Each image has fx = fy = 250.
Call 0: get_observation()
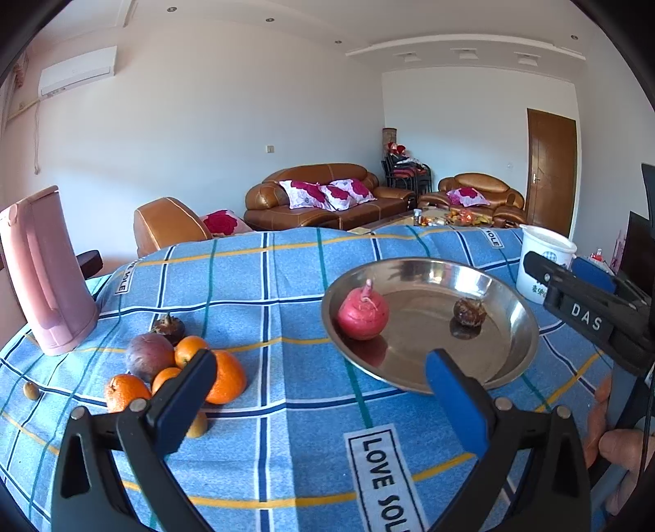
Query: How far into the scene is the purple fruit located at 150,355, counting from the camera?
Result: About 0.179 metres
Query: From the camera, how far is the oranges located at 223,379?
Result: About 0.173 metres
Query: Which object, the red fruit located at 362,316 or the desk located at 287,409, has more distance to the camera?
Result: The red fruit
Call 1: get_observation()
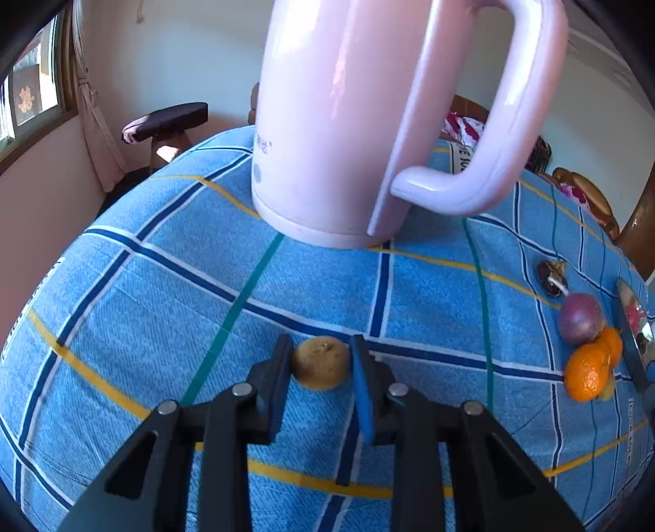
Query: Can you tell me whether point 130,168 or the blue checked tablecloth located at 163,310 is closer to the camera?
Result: The blue checked tablecloth located at 163,310
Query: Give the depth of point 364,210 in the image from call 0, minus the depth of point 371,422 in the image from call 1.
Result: 2.521 metres
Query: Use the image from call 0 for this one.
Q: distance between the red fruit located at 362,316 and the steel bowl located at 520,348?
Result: About 0.164 metres
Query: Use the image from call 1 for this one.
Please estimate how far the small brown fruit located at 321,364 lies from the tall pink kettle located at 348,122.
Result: About 0.118 metres
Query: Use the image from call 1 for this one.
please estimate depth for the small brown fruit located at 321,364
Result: About 0.102 metres
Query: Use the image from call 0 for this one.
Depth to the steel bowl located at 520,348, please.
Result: About 0.176 metres
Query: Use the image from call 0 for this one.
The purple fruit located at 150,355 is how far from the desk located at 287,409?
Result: About 0.131 metres
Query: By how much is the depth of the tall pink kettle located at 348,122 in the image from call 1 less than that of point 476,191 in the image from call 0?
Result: 2.673 metres
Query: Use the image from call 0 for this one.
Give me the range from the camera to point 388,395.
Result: About 0.183 metres
